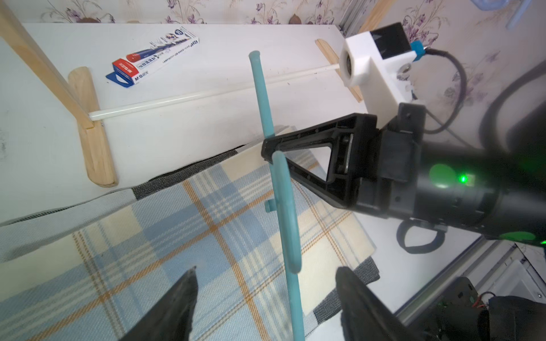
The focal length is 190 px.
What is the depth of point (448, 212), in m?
0.124
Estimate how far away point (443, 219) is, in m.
0.127
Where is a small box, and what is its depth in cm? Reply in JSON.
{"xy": [133, 69], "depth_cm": 36.3}
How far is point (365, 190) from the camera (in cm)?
11.6
